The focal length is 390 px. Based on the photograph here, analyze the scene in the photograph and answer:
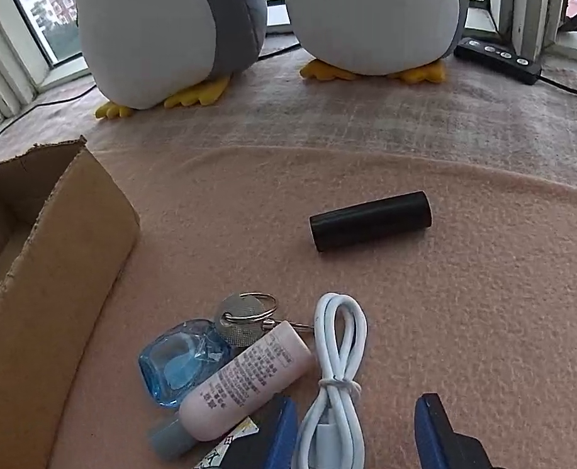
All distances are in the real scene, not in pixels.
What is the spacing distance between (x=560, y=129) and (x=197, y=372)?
0.794 ft

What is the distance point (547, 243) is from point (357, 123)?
13.2 cm

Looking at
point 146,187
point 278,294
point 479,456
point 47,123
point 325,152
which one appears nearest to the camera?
point 479,456

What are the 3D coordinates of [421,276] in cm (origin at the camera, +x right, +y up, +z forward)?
(5.5, -1.7, 15.3)

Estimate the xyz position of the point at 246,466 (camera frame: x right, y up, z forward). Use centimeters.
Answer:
(-1.1, -5.1, 7.6)

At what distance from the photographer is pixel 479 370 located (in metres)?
0.12

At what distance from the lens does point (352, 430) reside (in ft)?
0.36

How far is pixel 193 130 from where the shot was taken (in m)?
0.28

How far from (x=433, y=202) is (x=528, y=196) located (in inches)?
1.96

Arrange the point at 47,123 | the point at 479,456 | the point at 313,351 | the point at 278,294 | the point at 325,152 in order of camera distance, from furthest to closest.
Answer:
the point at 47,123, the point at 325,152, the point at 278,294, the point at 313,351, the point at 479,456

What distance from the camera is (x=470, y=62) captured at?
258mm

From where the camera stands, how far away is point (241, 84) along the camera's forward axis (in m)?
0.31

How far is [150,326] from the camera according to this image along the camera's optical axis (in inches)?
6.90

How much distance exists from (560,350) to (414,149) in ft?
0.43

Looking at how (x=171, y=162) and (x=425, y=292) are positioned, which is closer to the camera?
(x=425, y=292)

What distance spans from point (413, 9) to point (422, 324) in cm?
19.1

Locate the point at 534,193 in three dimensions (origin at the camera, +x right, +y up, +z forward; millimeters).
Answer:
(120, 25, 165)

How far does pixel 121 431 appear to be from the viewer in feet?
0.48

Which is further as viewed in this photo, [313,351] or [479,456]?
[313,351]

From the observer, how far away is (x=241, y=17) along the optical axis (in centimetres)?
26.8

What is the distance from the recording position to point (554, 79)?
0.742ft

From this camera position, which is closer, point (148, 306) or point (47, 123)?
point (148, 306)

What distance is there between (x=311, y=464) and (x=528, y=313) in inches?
4.01
